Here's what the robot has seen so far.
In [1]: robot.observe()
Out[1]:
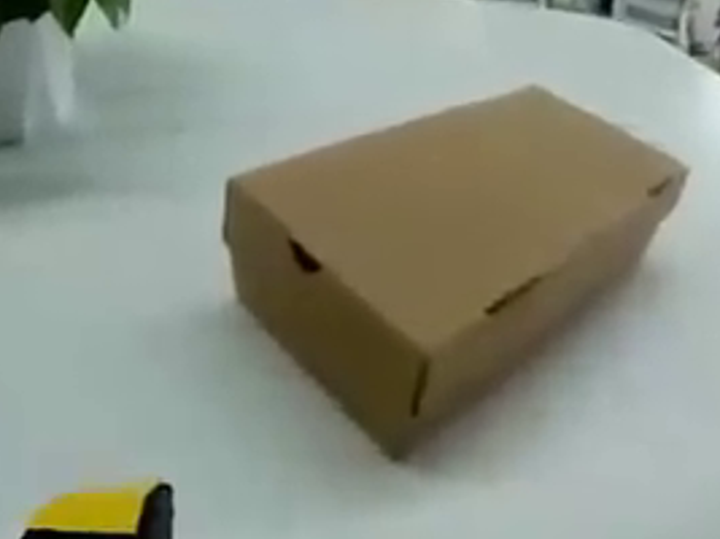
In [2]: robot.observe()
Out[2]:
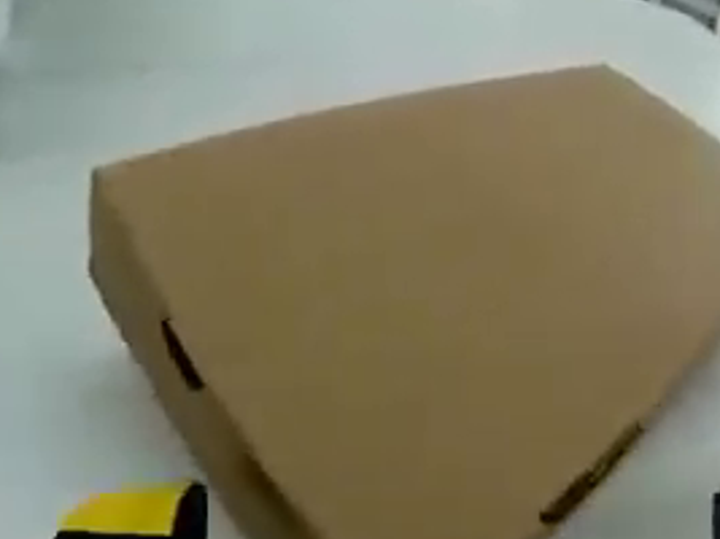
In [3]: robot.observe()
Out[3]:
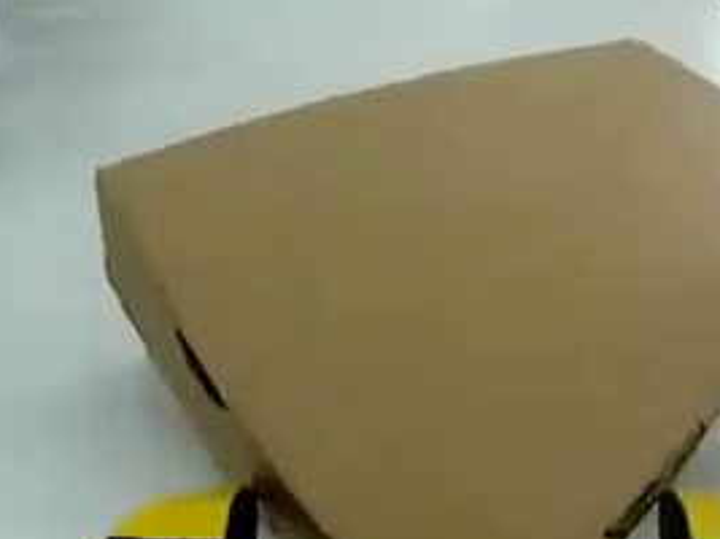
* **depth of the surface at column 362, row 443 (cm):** 10.5
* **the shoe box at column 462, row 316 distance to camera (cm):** 12.6
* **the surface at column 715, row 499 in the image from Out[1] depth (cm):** 26.5
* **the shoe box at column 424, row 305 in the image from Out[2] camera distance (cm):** 14.7
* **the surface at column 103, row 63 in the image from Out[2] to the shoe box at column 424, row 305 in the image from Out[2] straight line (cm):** 36.7
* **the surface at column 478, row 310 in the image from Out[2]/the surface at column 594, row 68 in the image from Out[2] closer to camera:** surface at column 478, row 310 in the image from Out[2]
